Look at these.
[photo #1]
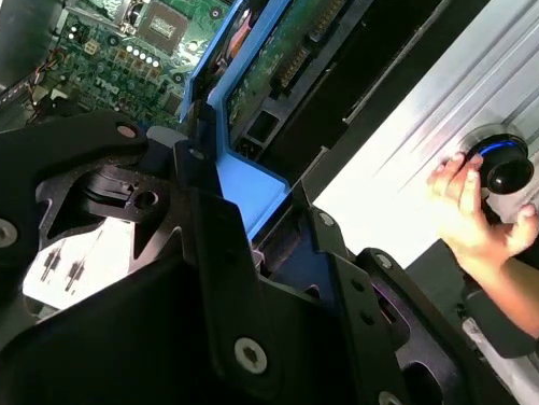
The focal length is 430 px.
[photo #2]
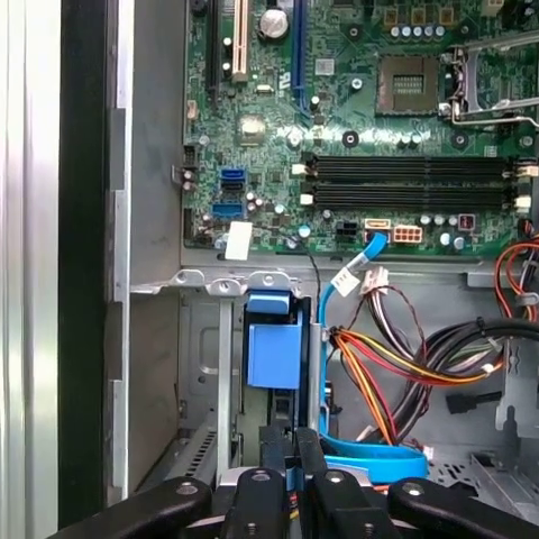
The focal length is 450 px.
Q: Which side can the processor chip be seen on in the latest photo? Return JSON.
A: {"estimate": "right"}
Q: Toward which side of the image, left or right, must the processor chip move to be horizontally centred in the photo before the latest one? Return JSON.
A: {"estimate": "right"}
